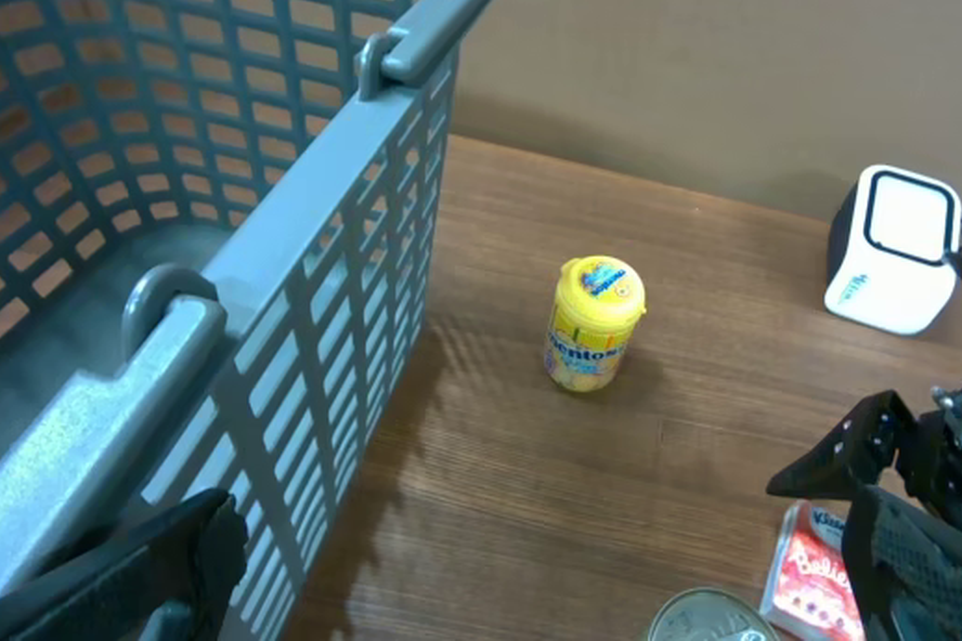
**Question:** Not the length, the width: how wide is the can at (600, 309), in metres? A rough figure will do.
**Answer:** around 0.05m

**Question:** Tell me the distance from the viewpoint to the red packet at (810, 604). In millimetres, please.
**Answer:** around 332mm

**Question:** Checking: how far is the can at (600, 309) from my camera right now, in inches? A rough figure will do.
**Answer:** around 15in

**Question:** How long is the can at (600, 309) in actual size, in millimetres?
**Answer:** around 96mm

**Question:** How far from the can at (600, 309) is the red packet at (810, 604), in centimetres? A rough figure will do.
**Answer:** around 20cm

